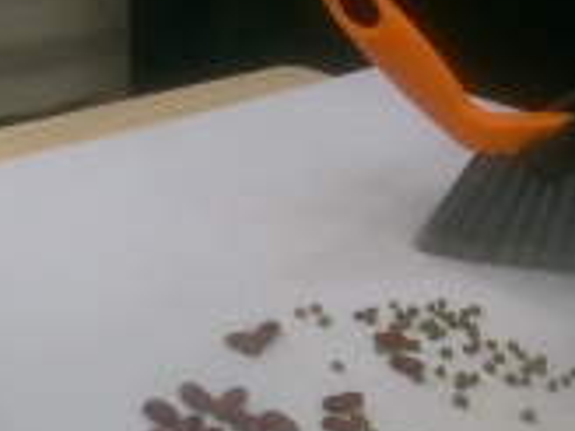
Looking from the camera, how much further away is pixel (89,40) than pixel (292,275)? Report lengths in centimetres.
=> Approximately 136.8 centimeters.
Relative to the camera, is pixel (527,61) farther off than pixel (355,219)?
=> Yes.
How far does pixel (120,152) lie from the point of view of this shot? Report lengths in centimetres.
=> Approximately 49.2 centimeters.
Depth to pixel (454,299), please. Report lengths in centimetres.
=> Approximately 36.8 centimeters.
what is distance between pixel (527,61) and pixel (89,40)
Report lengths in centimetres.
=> Approximately 105.4 centimeters.
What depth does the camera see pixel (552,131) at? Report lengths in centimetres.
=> Approximately 37.3 centimeters.
